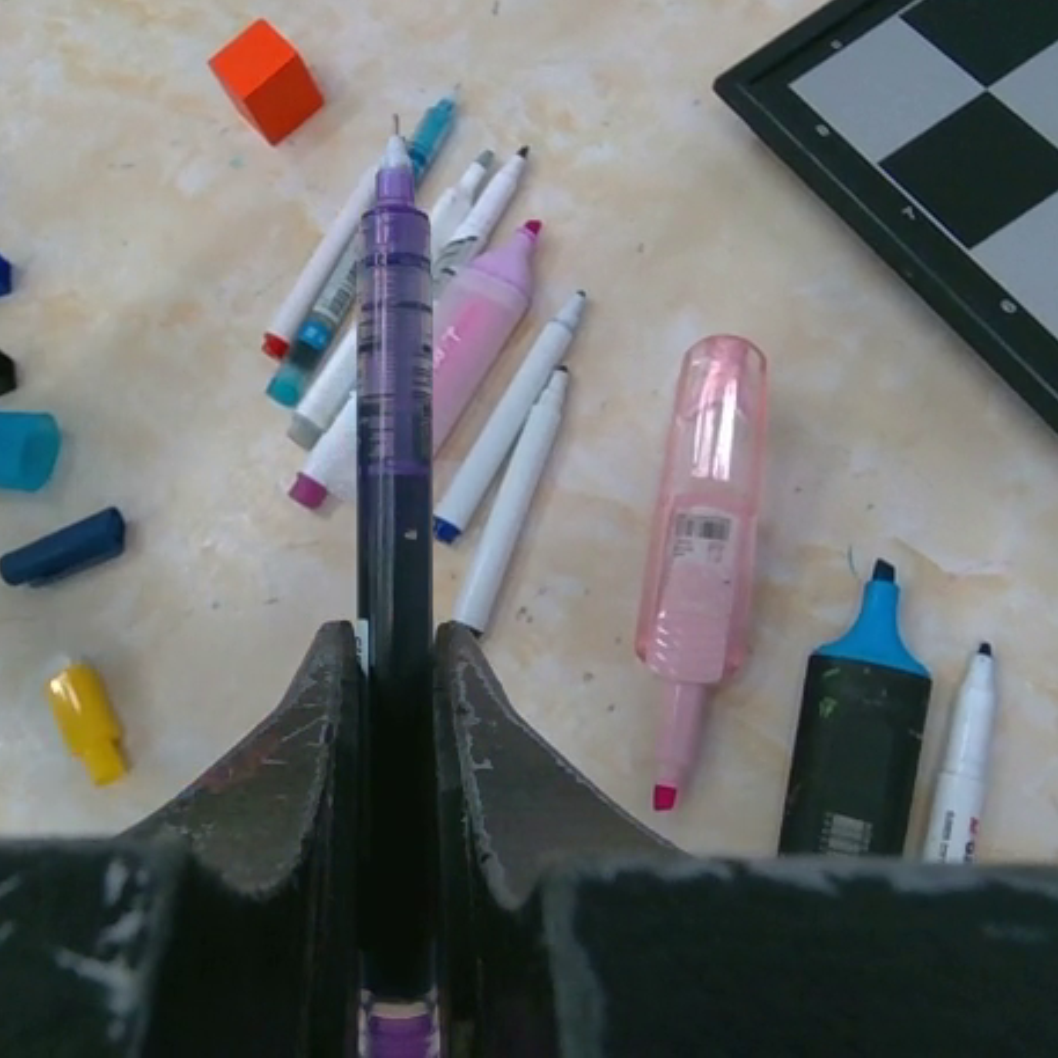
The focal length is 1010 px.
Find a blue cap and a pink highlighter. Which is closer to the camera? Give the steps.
Blue cap: pixel (89, 542), depth ~ 30.7 cm
Pink highlighter: pixel (695, 605), depth ~ 24.8 cm
Depths: 24.8 < 30.7
Answer: pink highlighter
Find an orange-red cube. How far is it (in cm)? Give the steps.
Position in the image: (258, 68)
Endpoints: (238, 106), (297, 56)
Size in pixels = sqrt((297 - 238)**2 + (106 - 56)**2) = 77 px
True size ~ 2.5 cm
Distance = focal length * true size / size in pixels = 1010 * 2.5 / 77 = 32.8 cm
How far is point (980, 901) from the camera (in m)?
0.03
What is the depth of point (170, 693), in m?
0.29
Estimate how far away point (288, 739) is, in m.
0.10
